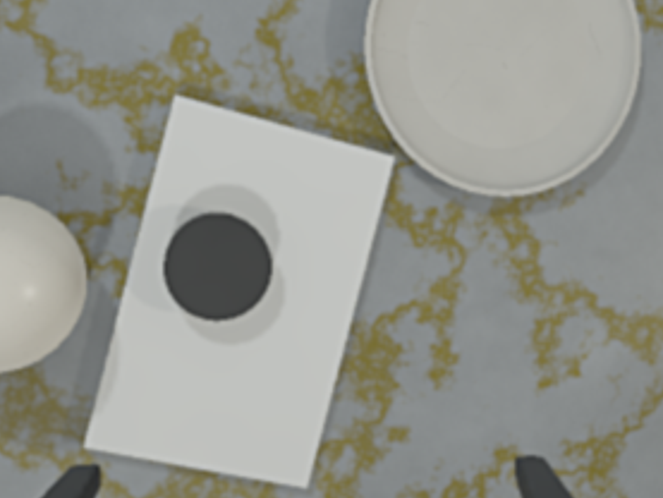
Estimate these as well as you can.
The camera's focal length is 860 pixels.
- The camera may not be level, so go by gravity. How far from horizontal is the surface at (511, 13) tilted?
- 0°
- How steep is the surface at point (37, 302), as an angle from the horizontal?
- 38°
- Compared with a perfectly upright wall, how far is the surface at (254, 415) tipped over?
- 90°
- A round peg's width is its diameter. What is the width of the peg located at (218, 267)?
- 2in
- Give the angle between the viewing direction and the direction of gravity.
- 11°
